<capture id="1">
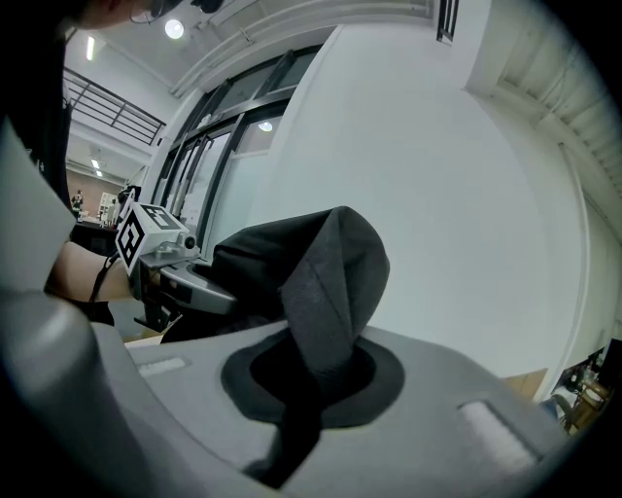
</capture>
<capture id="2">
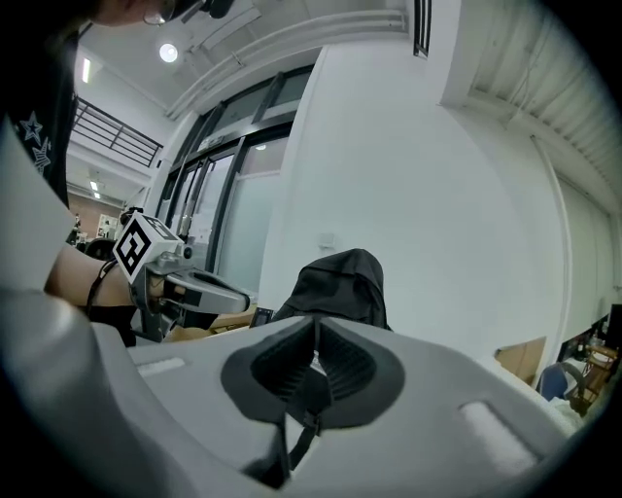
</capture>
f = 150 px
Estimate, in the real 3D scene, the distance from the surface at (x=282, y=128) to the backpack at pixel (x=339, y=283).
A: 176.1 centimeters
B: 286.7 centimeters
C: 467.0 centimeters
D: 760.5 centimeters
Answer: A
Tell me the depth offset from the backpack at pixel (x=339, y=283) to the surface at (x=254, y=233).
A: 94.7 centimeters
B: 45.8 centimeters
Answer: A
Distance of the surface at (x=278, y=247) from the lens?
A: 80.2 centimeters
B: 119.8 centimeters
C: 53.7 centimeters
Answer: A
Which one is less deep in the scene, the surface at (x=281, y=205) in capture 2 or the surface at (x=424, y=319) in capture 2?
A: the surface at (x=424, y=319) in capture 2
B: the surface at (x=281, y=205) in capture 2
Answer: A
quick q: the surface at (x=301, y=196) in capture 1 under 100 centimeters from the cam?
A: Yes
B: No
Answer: A
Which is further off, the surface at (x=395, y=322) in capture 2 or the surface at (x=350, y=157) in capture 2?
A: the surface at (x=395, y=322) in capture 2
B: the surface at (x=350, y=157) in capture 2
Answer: B
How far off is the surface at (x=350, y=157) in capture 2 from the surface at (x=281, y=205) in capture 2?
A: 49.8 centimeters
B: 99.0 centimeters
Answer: A
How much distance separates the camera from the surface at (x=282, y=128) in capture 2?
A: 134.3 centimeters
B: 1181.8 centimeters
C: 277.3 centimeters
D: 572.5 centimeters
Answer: A
